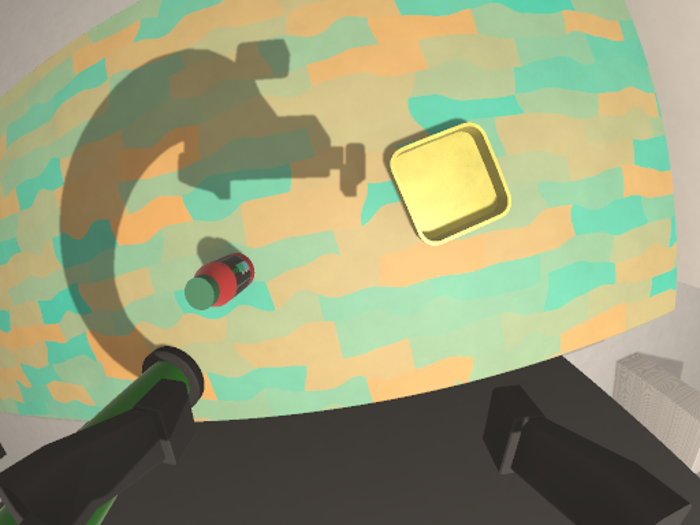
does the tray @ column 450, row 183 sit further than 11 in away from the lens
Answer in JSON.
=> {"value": true}
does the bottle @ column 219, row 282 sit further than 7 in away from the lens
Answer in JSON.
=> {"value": true}
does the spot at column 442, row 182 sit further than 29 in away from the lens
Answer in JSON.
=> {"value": false}
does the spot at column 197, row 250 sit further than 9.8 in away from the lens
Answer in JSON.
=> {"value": true}
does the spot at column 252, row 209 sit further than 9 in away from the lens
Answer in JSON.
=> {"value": true}
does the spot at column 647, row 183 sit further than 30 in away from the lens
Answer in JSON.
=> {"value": false}
